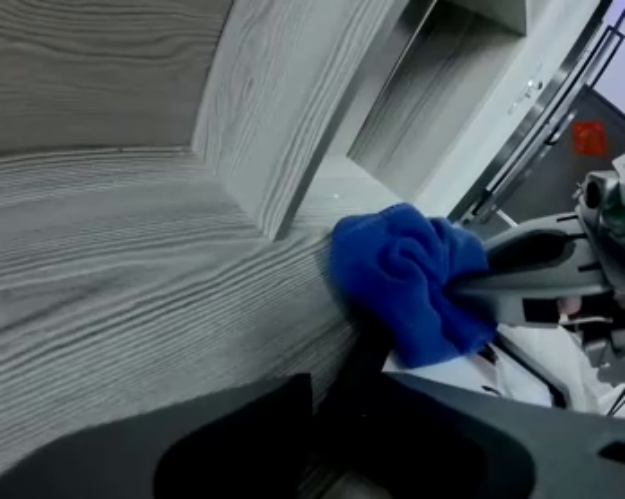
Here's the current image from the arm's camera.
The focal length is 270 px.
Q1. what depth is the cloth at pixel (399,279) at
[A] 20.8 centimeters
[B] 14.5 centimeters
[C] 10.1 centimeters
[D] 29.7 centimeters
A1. B

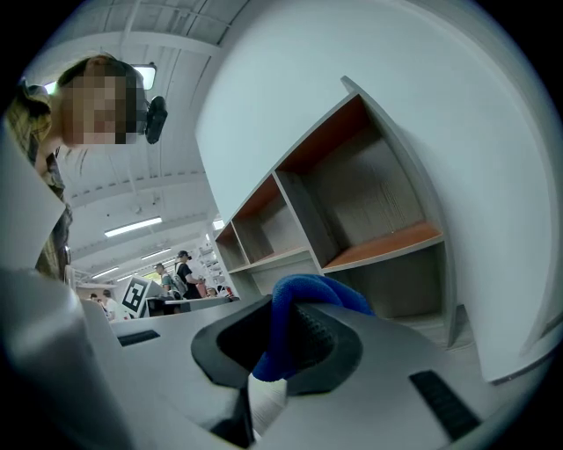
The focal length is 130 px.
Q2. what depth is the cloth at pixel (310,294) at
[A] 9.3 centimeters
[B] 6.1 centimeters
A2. A

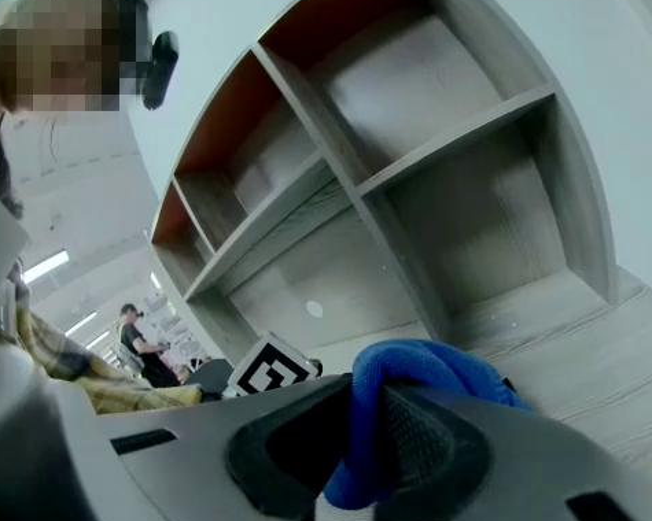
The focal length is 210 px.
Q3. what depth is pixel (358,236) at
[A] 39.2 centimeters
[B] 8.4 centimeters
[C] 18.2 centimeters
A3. A

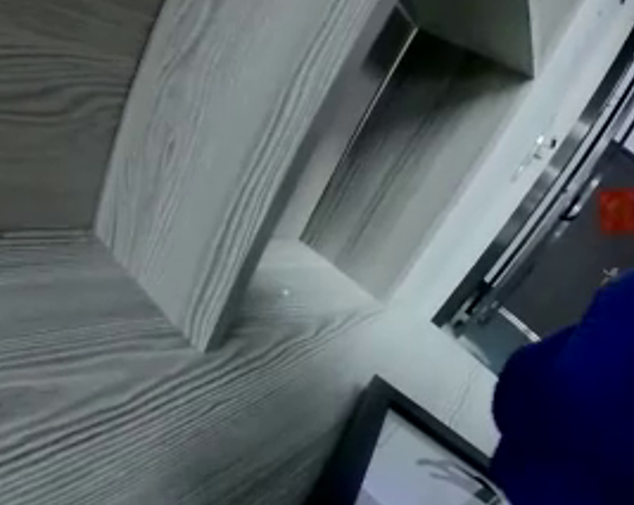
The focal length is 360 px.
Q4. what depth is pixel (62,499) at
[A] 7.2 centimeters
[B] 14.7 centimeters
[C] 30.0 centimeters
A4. A

